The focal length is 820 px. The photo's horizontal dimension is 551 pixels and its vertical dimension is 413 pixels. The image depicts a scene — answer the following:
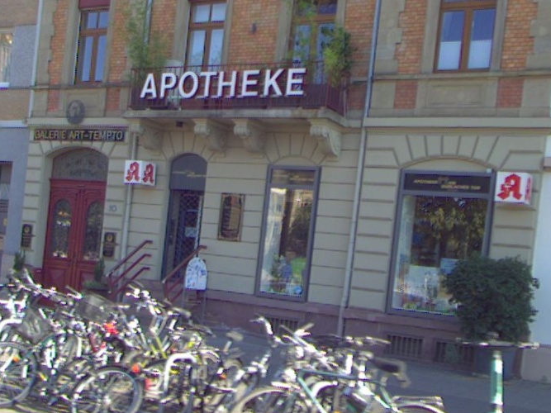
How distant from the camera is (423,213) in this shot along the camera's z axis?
17768 millimetres

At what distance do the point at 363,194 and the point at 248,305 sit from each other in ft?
11.3

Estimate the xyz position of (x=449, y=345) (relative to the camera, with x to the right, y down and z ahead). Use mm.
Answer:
(3152, 2435, 14778)

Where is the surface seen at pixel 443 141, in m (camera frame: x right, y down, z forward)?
(3.18, -1.16, 15.91)

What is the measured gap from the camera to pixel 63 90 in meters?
20.7

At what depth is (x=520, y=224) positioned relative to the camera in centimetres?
1503

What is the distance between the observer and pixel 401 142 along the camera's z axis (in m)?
16.3

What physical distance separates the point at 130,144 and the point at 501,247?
9.01 metres

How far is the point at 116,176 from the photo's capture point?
19.6m

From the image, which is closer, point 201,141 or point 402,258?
point 402,258

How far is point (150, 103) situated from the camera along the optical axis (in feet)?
59.9

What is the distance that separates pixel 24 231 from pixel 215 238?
569 cm

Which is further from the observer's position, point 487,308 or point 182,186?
point 182,186

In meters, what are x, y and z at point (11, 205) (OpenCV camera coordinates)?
(-7.04, -0.03, 21.49)

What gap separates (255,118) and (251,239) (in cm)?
259

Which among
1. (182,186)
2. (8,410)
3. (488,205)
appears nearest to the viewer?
(8,410)

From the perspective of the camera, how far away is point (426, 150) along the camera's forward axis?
1605cm

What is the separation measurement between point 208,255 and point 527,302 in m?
7.10

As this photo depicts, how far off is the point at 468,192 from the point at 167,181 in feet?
23.3

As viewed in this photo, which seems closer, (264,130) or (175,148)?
(264,130)

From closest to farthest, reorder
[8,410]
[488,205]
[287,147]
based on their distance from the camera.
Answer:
[8,410], [488,205], [287,147]

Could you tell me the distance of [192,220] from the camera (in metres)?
21.9

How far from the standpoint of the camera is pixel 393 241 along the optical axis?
1622cm
